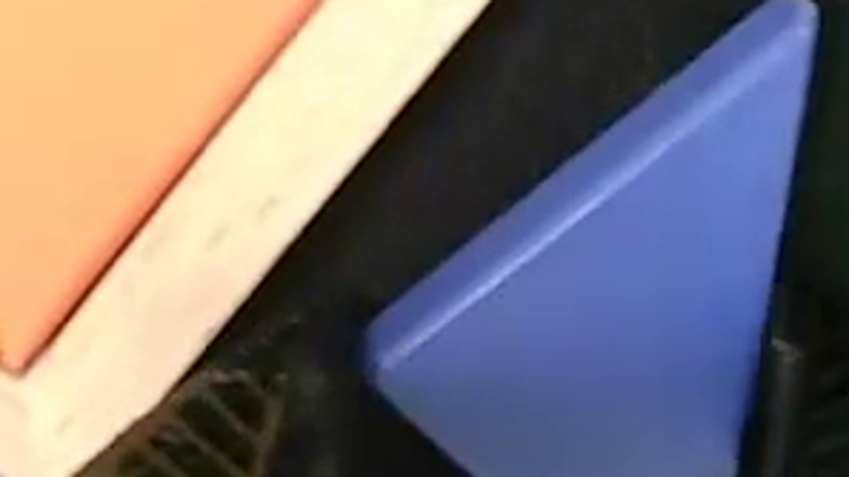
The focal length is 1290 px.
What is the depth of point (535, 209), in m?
0.11
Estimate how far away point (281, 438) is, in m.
0.11
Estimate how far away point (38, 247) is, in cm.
10.9
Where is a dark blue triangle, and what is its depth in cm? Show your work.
Position in the image: (621, 329)
Endpoints: (431, 269), (771, 335)
Size in pixels = sqrt((771 - 431)^2 + (335 - 269)^2) = 346 px
Actual size: about 3.1 cm
Distance from the camera = focal length * actual size / size in pixels = 1290 * 3.1 / 346 = 11.6 cm
